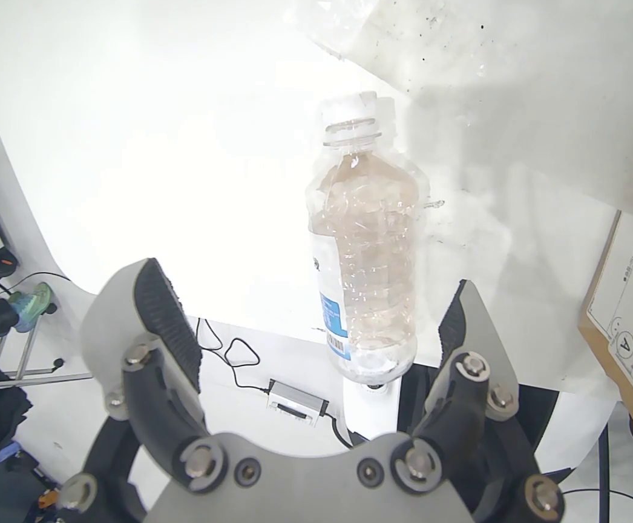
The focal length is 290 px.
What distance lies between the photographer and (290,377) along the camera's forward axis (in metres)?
1.30

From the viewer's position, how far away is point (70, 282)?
149.4 cm

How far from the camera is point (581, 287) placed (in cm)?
19.3

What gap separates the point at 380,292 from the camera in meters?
0.18

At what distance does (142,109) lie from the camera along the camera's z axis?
0.22 metres

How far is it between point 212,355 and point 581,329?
4.614 ft

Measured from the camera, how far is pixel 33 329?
1516 millimetres

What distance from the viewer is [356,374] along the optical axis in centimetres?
19.6

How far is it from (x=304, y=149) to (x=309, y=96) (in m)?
0.03

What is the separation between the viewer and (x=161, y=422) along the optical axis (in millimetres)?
65

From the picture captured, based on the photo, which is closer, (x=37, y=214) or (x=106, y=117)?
(x=106, y=117)

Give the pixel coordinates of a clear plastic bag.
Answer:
(383, 17)

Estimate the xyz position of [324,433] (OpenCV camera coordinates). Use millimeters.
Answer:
(40, 838, 1373)

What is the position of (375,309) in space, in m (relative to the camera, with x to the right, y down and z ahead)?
(0.037, 0.030, 0.182)

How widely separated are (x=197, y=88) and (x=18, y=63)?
0.631 feet

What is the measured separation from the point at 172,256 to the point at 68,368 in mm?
2419

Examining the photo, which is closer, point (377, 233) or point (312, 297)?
point (377, 233)

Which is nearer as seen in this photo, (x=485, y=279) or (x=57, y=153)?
(x=485, y=279)
